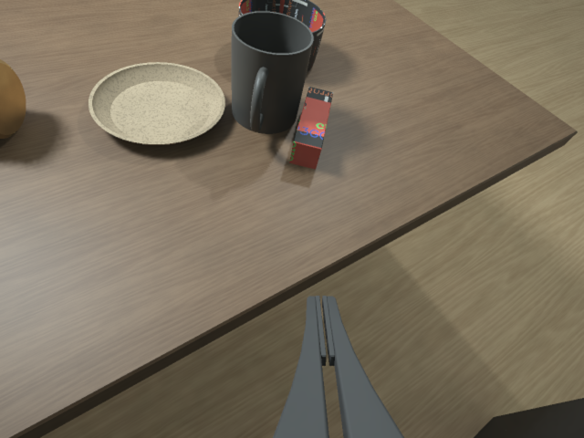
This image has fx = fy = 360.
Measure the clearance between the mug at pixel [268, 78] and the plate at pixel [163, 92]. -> Approx. 0.3 inches.
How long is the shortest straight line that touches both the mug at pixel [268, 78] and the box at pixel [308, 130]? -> Approx. 0.2 inches.
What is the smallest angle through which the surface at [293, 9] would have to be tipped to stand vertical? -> Approx. 2 deg.
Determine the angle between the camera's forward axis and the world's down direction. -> Approx. 36 deg.
